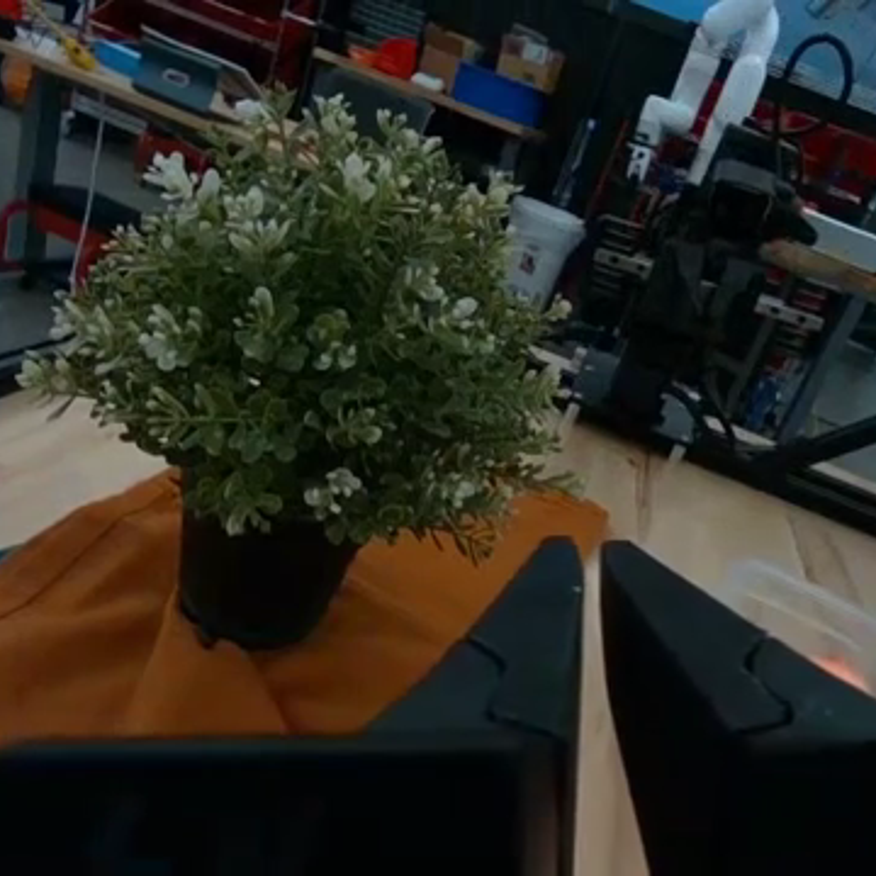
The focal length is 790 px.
Am I, at my fingertips, closer than 10 centimeters to the orange cloth seen at [52, 653]? (Y/N)
Answer:
N.
